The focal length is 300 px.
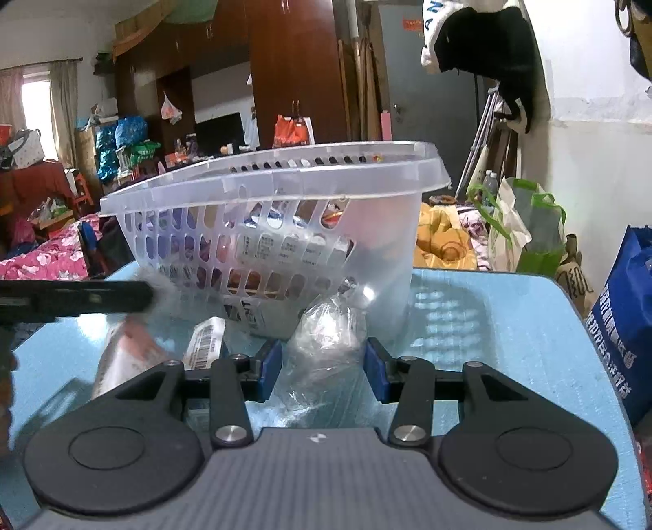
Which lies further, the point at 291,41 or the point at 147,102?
the point at 147,102

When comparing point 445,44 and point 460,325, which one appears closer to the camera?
point 460,325

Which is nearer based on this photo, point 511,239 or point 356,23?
point 511,239

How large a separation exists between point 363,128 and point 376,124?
133 mm

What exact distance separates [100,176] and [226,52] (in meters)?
1.88

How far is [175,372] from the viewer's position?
0.269 ft

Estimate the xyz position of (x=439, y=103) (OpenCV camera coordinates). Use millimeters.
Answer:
(989, -1424, 2155)

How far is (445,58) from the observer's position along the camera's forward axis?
903 millimetres

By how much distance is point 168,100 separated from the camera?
2.60 meters

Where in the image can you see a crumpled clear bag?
[326, 347]

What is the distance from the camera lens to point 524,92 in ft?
2.81

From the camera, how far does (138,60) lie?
7.579 ft

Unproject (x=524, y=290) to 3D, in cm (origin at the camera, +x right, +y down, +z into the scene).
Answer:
(19.5, 1.8, 24.8)

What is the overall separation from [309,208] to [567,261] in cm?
92.8

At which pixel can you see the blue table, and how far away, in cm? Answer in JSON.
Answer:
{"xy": [509, 326], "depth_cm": 20.7}

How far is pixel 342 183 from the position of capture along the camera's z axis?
140 millimetres

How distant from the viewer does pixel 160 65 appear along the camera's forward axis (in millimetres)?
2309

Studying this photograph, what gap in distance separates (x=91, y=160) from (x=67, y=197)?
2.059ft

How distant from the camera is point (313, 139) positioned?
7.528ft
